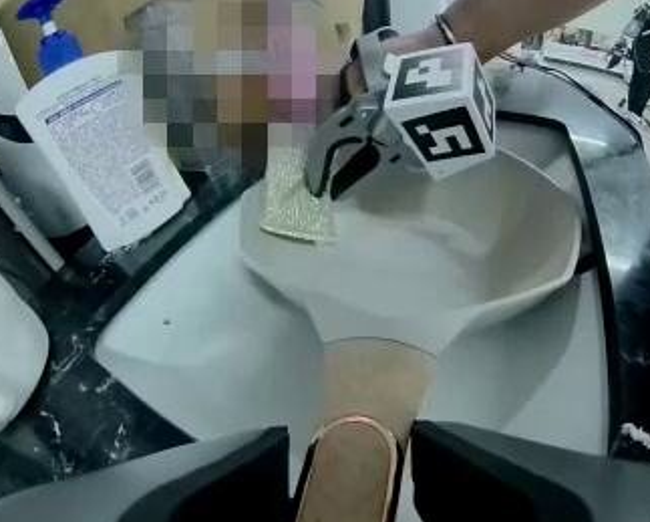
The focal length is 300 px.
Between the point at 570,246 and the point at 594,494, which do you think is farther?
the point at 570,246

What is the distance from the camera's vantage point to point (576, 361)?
4.83 inches

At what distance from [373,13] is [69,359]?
1780 millimetres

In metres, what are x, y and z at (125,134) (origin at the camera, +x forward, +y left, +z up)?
(0.203, 0.151, 0.097)

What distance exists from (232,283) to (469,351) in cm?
16.3

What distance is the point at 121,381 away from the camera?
15.2 cm

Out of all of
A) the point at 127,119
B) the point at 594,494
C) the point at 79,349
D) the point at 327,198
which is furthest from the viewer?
the point at 327,198

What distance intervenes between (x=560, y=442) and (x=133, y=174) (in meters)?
0.32

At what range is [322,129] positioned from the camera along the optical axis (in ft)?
0.87

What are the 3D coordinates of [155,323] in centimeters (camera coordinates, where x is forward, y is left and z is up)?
(19.7, 11.9, -4.2)

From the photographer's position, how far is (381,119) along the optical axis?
22.0 cm

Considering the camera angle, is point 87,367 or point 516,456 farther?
point 87,367

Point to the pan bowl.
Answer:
[471,226]

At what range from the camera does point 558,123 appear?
0.30 m

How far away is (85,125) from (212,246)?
13.3cm

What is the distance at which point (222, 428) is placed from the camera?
139 millimetres

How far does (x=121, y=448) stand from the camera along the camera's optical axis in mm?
121

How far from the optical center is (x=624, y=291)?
0.421ft
